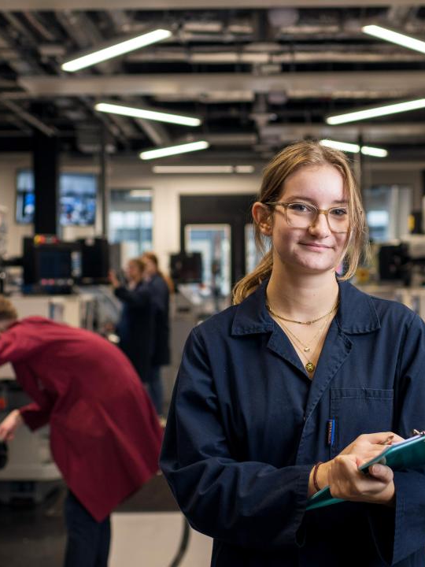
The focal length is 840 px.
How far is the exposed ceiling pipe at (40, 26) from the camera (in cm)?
724.2
